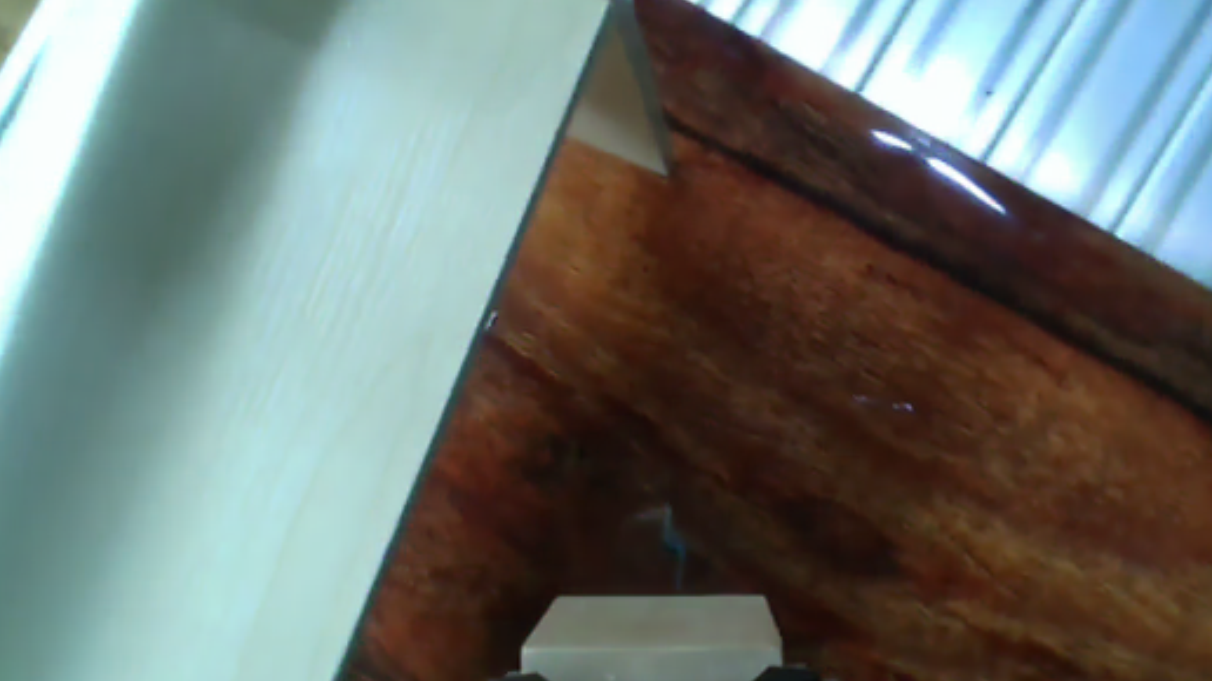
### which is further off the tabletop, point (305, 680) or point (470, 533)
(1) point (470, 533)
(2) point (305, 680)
2

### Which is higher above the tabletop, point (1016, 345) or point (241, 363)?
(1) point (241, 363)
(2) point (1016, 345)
1

